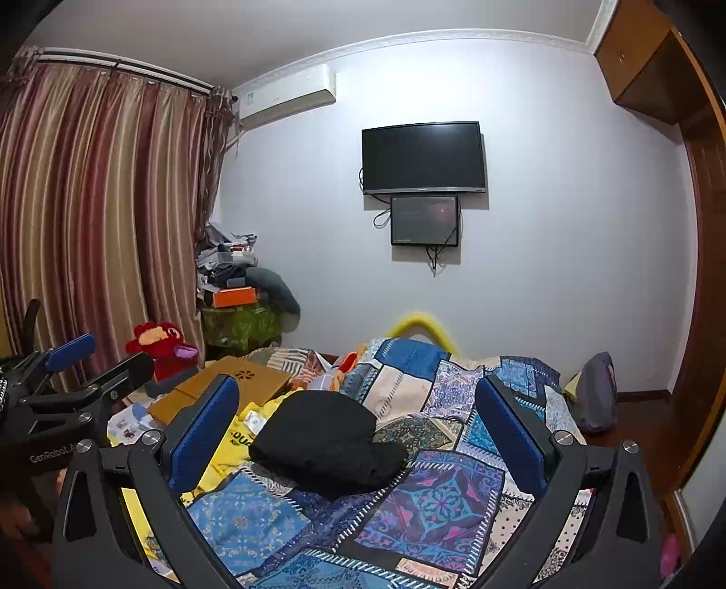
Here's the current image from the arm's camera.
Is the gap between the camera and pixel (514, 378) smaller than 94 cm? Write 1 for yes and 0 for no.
1
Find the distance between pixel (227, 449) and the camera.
It's about 50.5 cm away.
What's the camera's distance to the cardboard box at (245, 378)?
Approximately 96.4 cm.
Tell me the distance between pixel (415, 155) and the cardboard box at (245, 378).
It comes to 140.5 cm.
